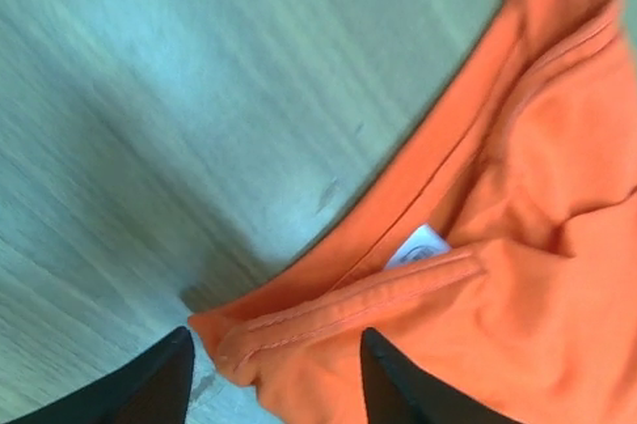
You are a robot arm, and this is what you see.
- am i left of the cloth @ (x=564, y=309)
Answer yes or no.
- yes
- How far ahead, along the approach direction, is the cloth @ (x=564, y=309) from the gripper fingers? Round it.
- 5 cm
